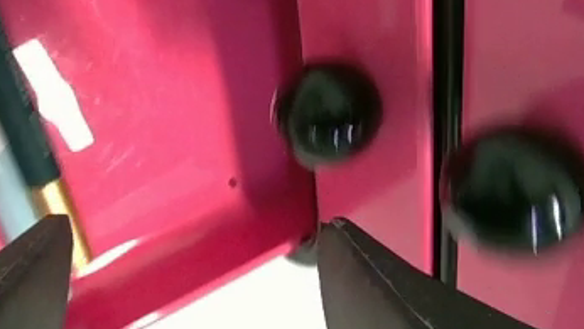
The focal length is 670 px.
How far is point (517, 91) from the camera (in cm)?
14.8
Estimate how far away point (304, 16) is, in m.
0.20
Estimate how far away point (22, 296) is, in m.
0.11
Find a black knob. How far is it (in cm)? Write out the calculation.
Location: (326, 115)
Opposite edges: (284, 135), (375, 87)
Size in the image = √((375 − 284)² + (135 − 87)²) = 103 px
Real size ≈ 2.8 cm
Depth = focal length × real size / size in the image = 670 × 2.8 / 103 = 18.2 cm
